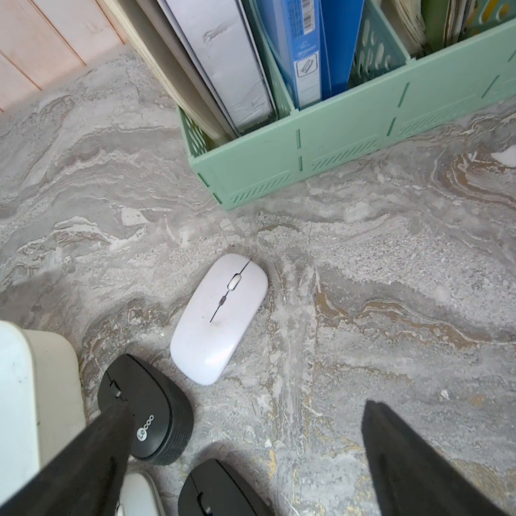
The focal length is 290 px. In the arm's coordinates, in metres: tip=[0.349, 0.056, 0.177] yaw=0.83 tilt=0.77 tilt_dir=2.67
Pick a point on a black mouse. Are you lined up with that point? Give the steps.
Black mouse: at (134, 383)
Going straight down, the gripper lands at: (298, 369)
Gap right in the image ≈ -0.141 m
Gap up in the image ≈ -0.013 m
Image right, in the arm's axes = (cos(yaw), sin(yaw)) = (cos(0.83), sin(0.83)) = (0.675, 0.738)
Image up, in the arm's axes = (-sin(yaw), cos(yaw)) = (-0.738, 0.675)
Move = gap right · image right + gap up · image up = -0.141 · (0.675, 0.738) + (-0.013) · (-0.738, 0.675) = (-0.086, -0.113) m
Target = tip + move = (0.349, 0.056) + (-0.086, -0.113) = (0.263, -0.057) m
Distance to move = √((-0.086)² + (-0.113)²) = 0.142 m
Lined up (within 0.02 m)? 0.142 ≥ 0.02, so no
